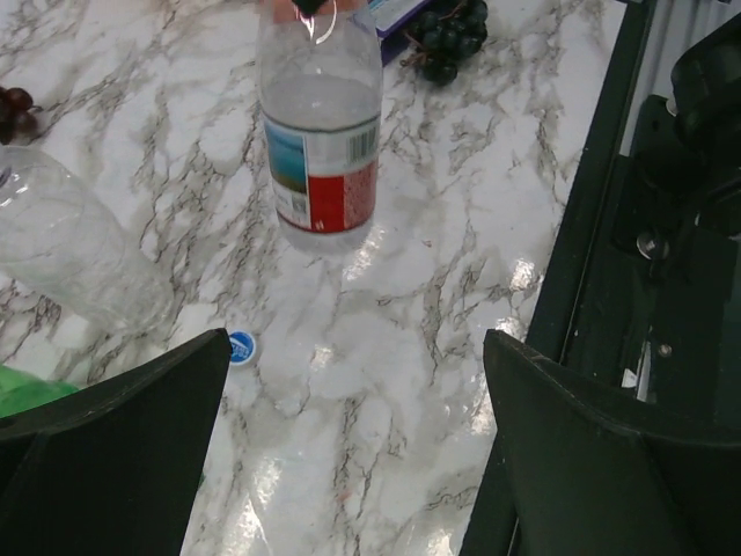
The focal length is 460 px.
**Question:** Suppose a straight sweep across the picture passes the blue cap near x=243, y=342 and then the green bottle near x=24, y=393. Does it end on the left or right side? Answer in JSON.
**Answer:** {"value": "left"}

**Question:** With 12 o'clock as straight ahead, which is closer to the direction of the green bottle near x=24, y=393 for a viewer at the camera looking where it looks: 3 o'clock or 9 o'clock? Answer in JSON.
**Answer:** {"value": "9 o'clock"}

